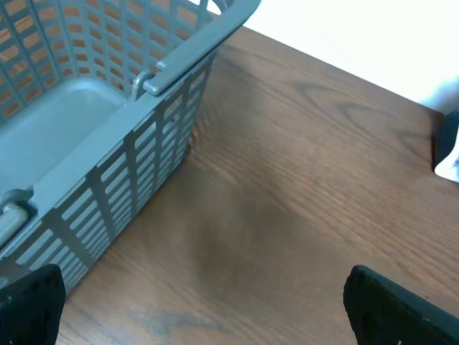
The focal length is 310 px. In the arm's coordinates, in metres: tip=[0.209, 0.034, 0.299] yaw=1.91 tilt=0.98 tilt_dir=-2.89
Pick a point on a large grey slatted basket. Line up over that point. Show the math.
Large grey slatted basket: pixel (62, 137)
Spot straight below the gripper: (167, 330)
Error right in the image ~ -0.170 m
Error up in the image ~ 0.251 m
Image right, in the arm's axes = (cos(yaw), sin(yaw)) = (cos(1.91), sin(1.91)) = (-0.333, 0.943)
Image up, in the arm's axes = (-sin(yaw), cos(yaw)) = (-0.943, -0.333)
Move = error right * image right + error up * image up = -0.170 * (-0.333, 0.943) + 0.251 * (-0.943, -0.333) = (-0.180, -0.244) m
Target = tip + move = (0.209, 0.034) + (-0.180, -0.244) = (0.029, -0.210) m
Length of the move = sqrt((-0.180)**2 + (-0.244)**2) = 0.303 m
Lined up to begin with (within 0.02 m)? 0.303 >= 0.02, so no
